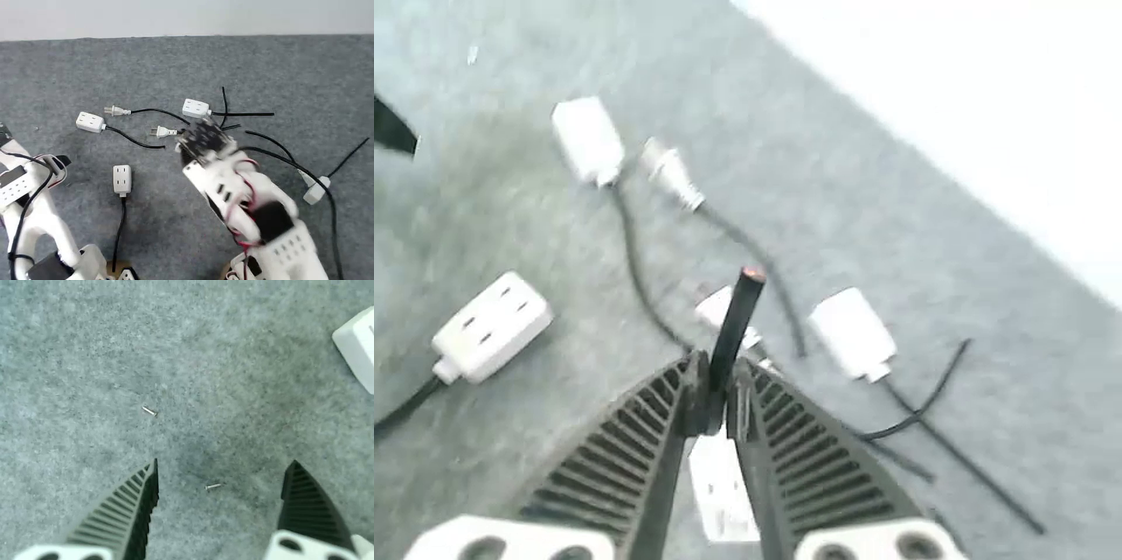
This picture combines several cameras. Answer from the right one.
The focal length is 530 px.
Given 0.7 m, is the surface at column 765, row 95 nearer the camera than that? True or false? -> True.
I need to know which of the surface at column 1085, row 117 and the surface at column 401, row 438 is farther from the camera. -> The surface at column 1085, row 117.
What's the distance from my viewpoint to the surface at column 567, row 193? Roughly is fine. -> 0.39 m.
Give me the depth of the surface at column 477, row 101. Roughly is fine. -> 0.41 m.
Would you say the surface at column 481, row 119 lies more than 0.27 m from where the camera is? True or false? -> True.
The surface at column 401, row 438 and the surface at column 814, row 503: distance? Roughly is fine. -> 0.25 m.
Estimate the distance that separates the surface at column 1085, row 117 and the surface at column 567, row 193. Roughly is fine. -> 0.42 m.
